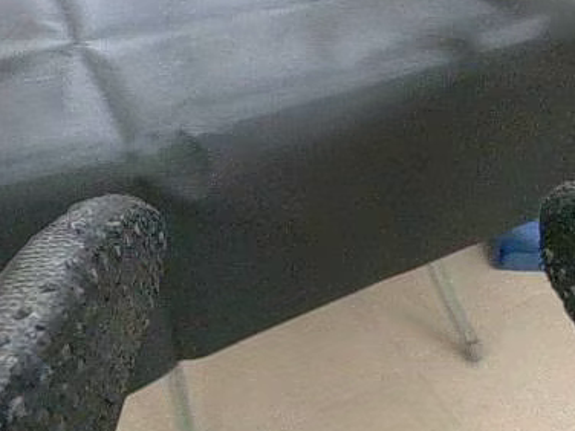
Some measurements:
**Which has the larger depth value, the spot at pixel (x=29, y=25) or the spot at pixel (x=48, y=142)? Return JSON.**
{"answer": "spot at pixel (x=29, y=25)"}

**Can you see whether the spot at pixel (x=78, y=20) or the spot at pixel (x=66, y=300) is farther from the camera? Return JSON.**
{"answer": "spot at pixel (x=78, y=20)"}

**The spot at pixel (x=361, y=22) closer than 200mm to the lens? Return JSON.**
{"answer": false}

